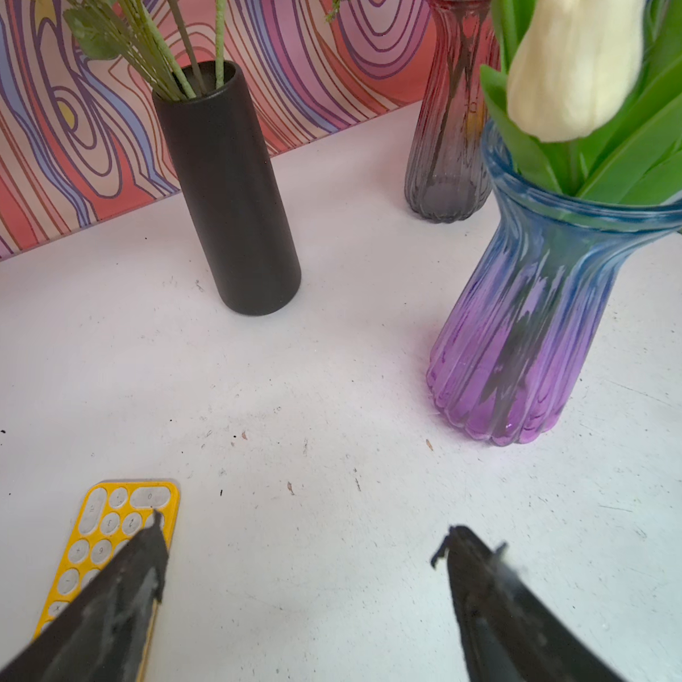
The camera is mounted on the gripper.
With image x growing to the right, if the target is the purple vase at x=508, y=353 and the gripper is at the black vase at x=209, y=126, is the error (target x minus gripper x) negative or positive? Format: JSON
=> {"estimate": "positive"}
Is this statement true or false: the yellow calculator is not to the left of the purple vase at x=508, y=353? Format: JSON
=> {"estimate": "false"}
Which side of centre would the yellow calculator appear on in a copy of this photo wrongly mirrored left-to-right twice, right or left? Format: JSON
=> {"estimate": "left"}
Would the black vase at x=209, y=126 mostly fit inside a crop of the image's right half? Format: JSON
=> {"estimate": "no"}
